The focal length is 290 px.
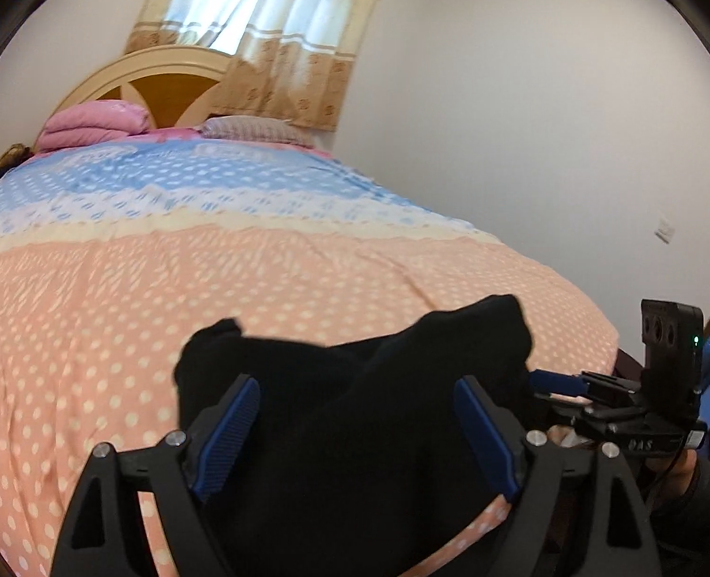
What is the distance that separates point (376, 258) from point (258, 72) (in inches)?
58.10

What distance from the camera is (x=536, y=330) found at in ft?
1.067

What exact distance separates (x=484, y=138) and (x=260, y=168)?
1.009m

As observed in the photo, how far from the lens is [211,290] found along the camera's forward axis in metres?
0.242

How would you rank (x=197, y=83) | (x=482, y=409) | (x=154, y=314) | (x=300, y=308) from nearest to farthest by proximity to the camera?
(x=482, y=409) → (x=154, y=314) → (x=300, y=308) → (x=197, y=83)

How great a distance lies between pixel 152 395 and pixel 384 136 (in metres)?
1.757

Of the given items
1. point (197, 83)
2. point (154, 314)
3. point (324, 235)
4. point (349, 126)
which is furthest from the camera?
point (349, 126)

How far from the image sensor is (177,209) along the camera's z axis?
36.5 cm

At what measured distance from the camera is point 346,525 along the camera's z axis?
9.8 cm

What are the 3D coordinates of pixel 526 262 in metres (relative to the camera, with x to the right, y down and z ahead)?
(0.388, -0.064, 0.572)

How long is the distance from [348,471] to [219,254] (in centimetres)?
26.6

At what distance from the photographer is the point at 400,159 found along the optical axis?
1.507m

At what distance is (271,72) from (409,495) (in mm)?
1760

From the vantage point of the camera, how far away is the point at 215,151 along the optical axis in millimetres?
759

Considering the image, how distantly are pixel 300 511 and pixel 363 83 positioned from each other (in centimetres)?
203.0

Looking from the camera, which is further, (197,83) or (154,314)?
(197,83)

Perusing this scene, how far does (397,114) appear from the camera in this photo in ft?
4.798

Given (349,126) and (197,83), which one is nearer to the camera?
(197,83)

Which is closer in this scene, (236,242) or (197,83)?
(236,242)

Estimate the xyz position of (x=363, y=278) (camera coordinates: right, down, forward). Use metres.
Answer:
(0.009, -0.011, 0.331)

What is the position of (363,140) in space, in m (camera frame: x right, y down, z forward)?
(0.054, -0.959, 1.710)

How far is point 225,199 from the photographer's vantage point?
44.3cm

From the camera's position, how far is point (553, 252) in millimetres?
973
